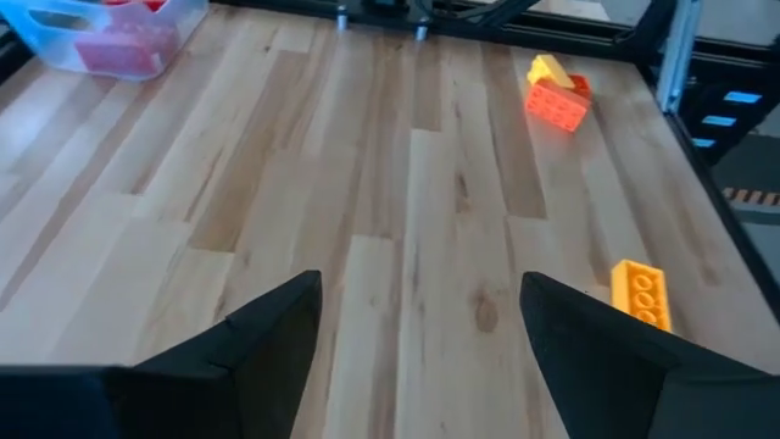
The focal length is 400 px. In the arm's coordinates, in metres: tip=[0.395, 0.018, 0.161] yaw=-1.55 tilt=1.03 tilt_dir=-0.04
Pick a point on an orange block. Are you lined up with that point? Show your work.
Orange block: at (640, 300)
Spot straight below the gripper: (381, 429)
Error right in the picture ≈ 0.199 m
Error up in the picture ≈ 0.092 m
Picture right, in the arm's axes = (cos(yaw), sin(yaw)) = (cos(-1.55), sin(-1.55)) = (0.021, -1.000)
Picture up, in the arm's axes = (-sin(yaw), cos(yaw)) = (1.000, 0.021)
Move = error right * picture right + error up * picture up = 0.199 * (0.021, -1.000) + 0.092 * (1.000, 0.021) = (0.096, -0.197) m
Goal = tip + move = (0.395, 0.018) + (0.096, -0.197) = (0.491, -0.179) m
Length of the move = sqrt(0.096^2 + (-0.197)^2) = 0.219 m
Lined up (within 0.02 m)? 0.219 >= 0.02, so no
